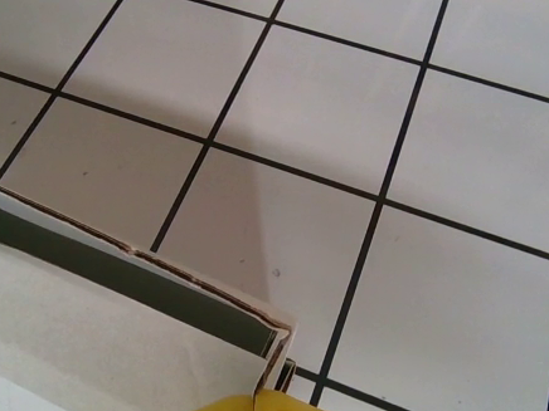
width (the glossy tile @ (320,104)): 9.4 centimetres
